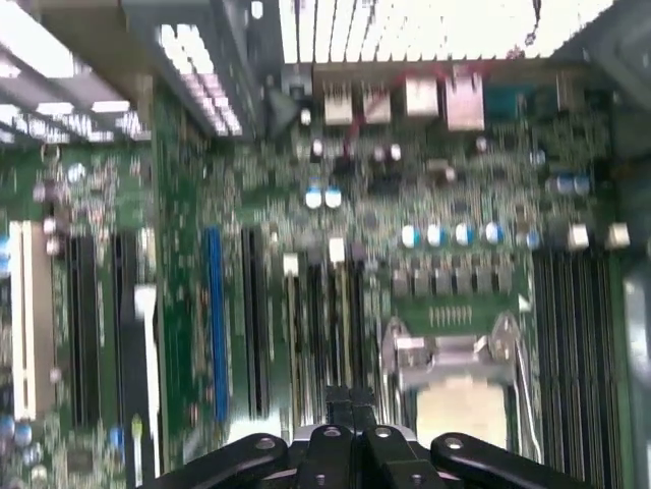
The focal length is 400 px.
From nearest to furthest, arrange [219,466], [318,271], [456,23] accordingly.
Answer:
[219,466], [456,23], [318,271]

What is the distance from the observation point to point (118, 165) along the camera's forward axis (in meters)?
0.195

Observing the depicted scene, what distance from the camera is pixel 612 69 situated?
15.6cm

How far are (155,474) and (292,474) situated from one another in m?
0.050

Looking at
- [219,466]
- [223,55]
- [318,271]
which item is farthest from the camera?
[318,271]

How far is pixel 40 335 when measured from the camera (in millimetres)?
180

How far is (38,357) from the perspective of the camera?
17.8 cm

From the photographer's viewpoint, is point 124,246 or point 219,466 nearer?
point 219,466

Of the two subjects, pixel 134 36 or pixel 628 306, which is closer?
pixel 134 36

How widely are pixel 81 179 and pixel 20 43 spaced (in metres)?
0.096

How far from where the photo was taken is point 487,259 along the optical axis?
20.1 centimetres

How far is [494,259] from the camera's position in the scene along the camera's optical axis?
0.659ft

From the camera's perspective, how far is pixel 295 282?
0.194m

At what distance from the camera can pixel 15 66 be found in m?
0.119

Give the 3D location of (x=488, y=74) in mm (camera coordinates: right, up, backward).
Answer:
(73, 77, -177)

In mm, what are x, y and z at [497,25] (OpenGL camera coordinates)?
(62, 80, -142)

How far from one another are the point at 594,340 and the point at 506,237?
0.227 ft

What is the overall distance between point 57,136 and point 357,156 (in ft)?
0.454

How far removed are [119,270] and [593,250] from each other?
0.747ft

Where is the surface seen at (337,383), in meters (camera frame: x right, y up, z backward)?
(0.006, -0.064, -0.194)

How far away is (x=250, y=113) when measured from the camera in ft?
0.547

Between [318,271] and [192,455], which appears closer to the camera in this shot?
[192,455]

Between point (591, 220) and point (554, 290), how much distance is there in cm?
4.1
